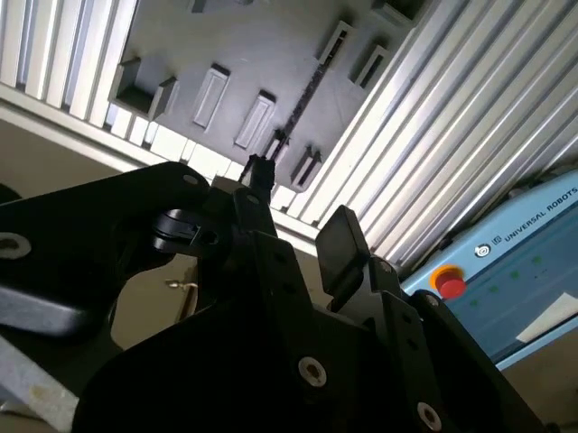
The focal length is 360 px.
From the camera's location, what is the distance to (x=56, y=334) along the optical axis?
63 millimetres

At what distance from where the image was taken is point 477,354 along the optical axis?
9.7 cm

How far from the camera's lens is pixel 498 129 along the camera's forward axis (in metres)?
0.351

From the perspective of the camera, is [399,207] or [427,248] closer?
[399,207]

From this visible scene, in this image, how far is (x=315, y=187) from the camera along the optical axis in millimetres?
384

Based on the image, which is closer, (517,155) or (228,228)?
(228,228)

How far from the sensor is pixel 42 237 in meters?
0.068

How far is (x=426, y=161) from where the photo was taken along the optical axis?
1.211ft

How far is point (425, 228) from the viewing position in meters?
0.411

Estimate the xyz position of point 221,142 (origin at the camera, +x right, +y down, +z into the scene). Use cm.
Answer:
(-6.5, -7.2, 34.9)

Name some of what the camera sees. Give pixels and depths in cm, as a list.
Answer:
- tray (227, 46): 30.7 cm

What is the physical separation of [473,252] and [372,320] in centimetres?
33.6

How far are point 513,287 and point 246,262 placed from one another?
1.426 ft

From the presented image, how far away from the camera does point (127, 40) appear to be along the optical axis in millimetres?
306

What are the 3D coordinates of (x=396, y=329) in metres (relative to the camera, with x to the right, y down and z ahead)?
(0.026, 0.027, 0.086)

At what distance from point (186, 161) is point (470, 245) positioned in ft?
1.022

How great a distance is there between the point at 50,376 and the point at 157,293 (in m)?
0.565

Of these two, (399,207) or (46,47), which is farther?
(399,207)
